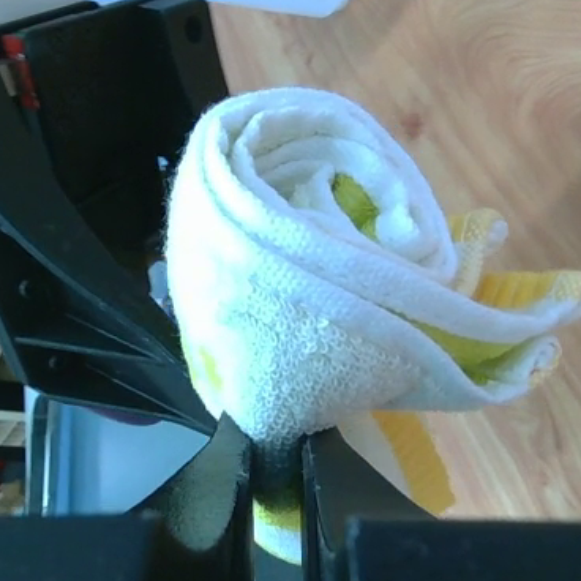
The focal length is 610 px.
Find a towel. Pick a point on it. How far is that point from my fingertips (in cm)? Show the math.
Where the fingertips would meet: at (282, 411), depth ≈ 14.9 cm
Towel: at (330, 297), depth ≈ 10.2 cm
Ahead = object depth - fingertip depth = 10.2 - 14.9 = -4.7 cm
Right of the fingertips ≈ 0.8 cm
Down from the fingertips ≈ -2.5 cm
Distance = √(ahead² + right² + down²) = √((-4.7)² + 0.8² + (-2.5)²) = 5.4 cm
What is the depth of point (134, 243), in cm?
21.5
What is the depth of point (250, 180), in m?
0.106
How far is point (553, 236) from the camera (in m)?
0.239
